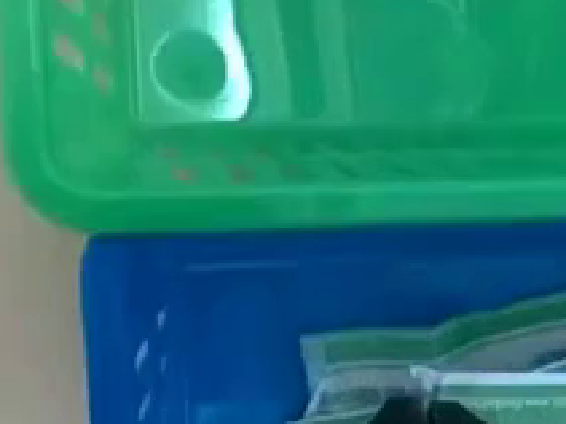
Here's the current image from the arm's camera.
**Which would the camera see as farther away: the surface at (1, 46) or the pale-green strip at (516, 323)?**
pale-green strip at (516, 323)

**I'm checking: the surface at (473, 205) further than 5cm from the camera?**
Yes

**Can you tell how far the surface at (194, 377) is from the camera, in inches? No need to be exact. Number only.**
6

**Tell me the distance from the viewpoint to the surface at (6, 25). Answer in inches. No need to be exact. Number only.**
4

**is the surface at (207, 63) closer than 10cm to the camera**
No

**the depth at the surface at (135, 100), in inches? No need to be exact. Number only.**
6

